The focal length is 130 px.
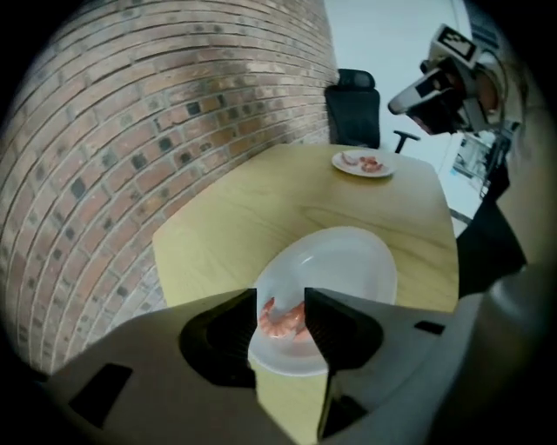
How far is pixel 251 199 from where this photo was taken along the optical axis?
11.04 inches

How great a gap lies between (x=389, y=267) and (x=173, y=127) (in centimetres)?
54.1

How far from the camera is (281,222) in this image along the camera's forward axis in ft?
0.698

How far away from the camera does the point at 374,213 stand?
17.8cm

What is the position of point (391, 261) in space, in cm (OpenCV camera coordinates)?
(11.9, 4.0, 11.4)

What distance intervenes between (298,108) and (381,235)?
79.0 centimetres

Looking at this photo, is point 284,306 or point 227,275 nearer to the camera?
point 284,306

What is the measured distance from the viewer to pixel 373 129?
2.740 ft

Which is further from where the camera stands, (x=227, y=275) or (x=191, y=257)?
(x=191, y=257)

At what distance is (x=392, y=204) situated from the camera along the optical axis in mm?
180

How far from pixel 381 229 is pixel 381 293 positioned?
0.092 meters

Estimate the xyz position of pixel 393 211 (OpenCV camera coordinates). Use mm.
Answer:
(180, -19, 170)

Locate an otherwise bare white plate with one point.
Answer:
[348,260]

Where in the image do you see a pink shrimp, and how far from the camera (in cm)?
(282, 321), 11.2 cm

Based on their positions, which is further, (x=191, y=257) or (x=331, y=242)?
(x=191, y=257)

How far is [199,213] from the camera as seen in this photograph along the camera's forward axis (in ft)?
0.984

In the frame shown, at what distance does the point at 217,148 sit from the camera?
0.384 meters

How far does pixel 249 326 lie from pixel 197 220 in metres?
0.279

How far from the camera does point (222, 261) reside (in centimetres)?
18.6
